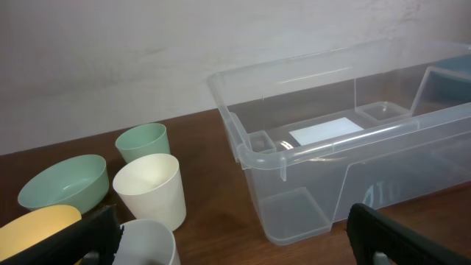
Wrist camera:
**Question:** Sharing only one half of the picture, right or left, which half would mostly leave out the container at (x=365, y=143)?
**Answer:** Left.

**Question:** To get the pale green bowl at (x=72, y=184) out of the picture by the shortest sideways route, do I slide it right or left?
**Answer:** Left.

